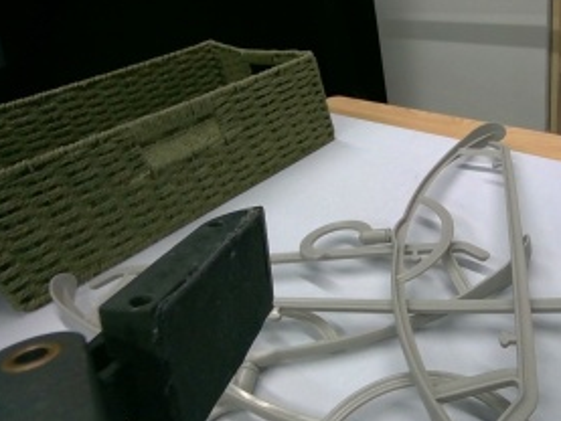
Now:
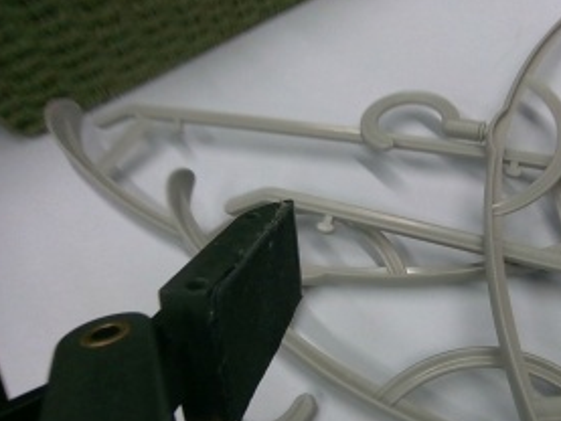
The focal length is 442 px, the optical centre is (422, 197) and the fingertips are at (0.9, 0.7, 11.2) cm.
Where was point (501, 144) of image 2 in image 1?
[402, 240]
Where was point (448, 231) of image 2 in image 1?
[367, 302]
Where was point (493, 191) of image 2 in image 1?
[396, 267]
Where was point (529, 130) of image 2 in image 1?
[427, 233]
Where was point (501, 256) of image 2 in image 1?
[406, 309]
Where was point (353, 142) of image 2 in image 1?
[295, 262]
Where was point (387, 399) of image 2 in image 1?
out of view
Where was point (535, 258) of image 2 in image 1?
[433, 305]
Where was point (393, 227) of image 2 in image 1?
[325, 306]
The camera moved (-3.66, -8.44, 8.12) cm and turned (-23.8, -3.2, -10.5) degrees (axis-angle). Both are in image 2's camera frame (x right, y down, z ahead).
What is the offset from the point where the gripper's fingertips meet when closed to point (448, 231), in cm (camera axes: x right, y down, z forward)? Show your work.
In image 1: (367, 302)
Lens distortion: small
Corrected for the turn = (367, 302) rotated by (23.8, 3.2, 10.5) degrees = (391, 107)
Parallax in y = 107 - 231 = -124 px
Pixels from centre = 107 - 197 = -90 px
Depth = (focal length · move down - pixels from centre · move ahead) / parallax = (442 · (-8.44) - (-90) · 8.12) / (-124) = (-3730.48 - (-730.8)) / (-124) = -2999.68 / (-124) = 24.2 cm
Right of the camera = (x - centre x) · depth / focal length = (448 - 422) · 24.2 / 442 = 1.4 cm
Down from the camera = (y - centre y) · depth / focal length = (231 - 197) · 24.2 / 442 = 1.9 cm
Offset = (right, down, depth) - fingertips = (1.4, 1.9, 24.2) - (0.9, 0.7, 11.2) = (0.5, 1.2, 13.0) cm
Between the fingers? no
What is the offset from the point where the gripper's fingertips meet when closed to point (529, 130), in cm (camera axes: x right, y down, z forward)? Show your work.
In image 1: (427, 233)
Lens distortion: small
Corrected for the turn = (427, 233) rotated by (23.8, 3.2, 10.5) degrees = (464, 47)
Parallax in y = 47 - 130 = -83 px
Pixels from centre = 47 - 197 = -150 px
Depth = (focal length · move down - pixels from centre · move ahead) / parallax = (442 · (-8.44) - (-150) · 8.12) / (-83) = (-3730.48 - (-1218)) / (-83) = -2512.48 / (-83) = 30.3 cm
Right of the camera = (x - centre x) · depth / focal length = (529 - 422) · 30.3 / 442 = 7.3 cm
Down from the camera = (y - centre y) · depth / focal length = (130 - 197) · 30.3 / 442 = -4.6 cm
Offset = (right, down, depth) - fingertips = (7.3, -4.6, 30.3) - (0.9, 0.7, 11.2) = (6.4, -5.3, 19.1) cm
Between the fingers? no
